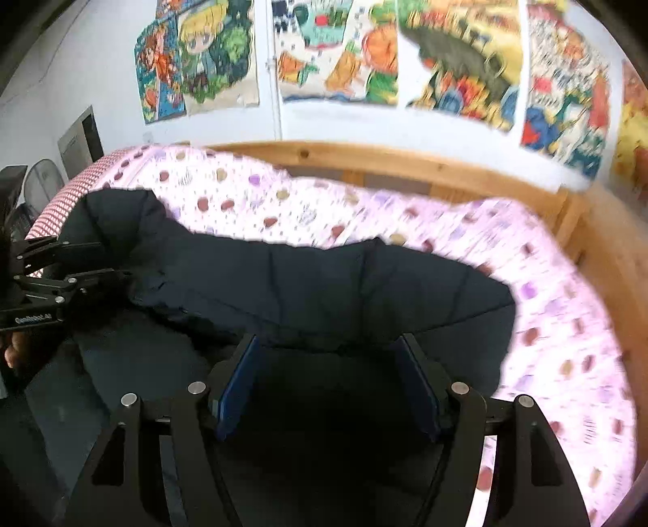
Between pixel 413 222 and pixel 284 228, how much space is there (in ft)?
0.470

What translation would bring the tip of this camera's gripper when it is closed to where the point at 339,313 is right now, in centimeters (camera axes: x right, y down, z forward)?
(0.9, -0.9, 3.8)

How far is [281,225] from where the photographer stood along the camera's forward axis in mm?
272

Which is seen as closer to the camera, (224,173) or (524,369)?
(524,369)

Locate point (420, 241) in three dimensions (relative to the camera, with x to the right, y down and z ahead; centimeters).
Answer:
(9.8, -3.2, 24.3)

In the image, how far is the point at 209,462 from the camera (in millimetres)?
44

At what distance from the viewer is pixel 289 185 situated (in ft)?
0.994

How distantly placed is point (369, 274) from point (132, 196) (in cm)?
28.6

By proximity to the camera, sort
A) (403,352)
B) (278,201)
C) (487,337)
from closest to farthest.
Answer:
(403,352), (487,337), (278,201)

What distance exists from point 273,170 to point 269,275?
206 millimetres

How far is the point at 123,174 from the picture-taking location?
0.261m

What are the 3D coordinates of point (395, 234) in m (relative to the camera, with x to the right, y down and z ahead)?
(0.072, -0.040, 0.249)

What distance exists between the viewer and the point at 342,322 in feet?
0.539

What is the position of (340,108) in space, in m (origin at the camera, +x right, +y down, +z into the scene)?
(0.033, -0.359, 0.459)

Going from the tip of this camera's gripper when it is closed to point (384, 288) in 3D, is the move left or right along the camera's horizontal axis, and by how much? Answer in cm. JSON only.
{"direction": "right", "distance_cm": 4.1}

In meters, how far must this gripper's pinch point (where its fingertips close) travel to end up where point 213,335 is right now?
0.082

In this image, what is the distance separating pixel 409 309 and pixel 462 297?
0.133ft

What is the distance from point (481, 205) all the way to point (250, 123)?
55.8 centimetres

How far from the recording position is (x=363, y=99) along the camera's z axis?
43.1 cm

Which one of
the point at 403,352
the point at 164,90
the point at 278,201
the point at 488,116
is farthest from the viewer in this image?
the point at 164,90

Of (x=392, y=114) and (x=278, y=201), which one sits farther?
(x=392, y=114)

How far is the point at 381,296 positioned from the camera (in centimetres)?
17.2

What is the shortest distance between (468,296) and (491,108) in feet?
1.542

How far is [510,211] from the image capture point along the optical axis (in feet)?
0.857

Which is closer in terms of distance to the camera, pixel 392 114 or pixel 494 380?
pixel 494 380

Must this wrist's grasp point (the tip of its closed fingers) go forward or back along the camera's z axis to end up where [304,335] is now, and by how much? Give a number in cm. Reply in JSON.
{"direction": "forward", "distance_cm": 3.0}

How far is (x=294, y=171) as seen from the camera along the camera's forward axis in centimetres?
53.8
